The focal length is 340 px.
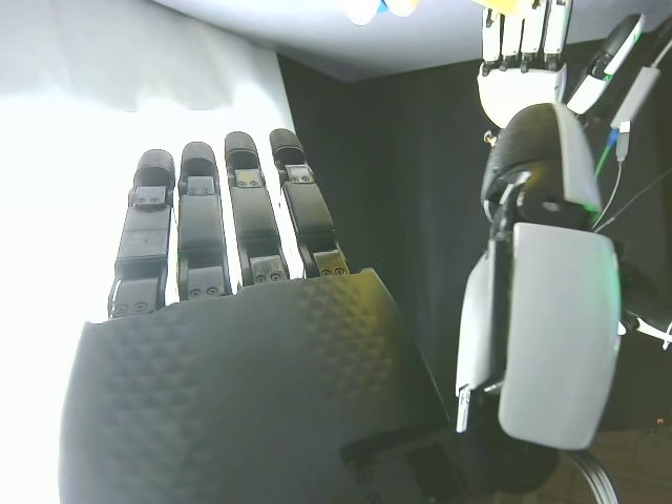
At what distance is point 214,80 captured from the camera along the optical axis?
0.500m

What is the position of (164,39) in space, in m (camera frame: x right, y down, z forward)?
(-0.237, -0.317, 0.438)

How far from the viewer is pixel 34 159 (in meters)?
0.321

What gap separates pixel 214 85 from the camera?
50.1cm

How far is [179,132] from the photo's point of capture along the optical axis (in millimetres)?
449

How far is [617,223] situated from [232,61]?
2.345ft

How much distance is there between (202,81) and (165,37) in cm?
6.9

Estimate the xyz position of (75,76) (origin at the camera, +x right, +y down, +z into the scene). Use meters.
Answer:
(-0.292, -0.217, 0.351)

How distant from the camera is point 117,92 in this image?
0.386 m

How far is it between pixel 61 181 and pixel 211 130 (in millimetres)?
216

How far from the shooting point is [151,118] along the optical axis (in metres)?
0.420

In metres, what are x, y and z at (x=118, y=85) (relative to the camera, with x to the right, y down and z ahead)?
(-0.266, -0.224, 0.388)

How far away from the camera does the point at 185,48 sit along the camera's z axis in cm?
46.3

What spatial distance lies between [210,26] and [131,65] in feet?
0.557

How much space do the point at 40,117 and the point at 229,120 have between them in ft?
0.814

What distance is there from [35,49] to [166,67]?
15.0cm

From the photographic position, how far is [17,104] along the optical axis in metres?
0.310

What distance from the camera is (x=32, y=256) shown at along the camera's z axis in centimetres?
31.8

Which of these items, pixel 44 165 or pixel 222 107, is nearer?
pixel 44 165

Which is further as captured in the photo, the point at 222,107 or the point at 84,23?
the point at 222,107
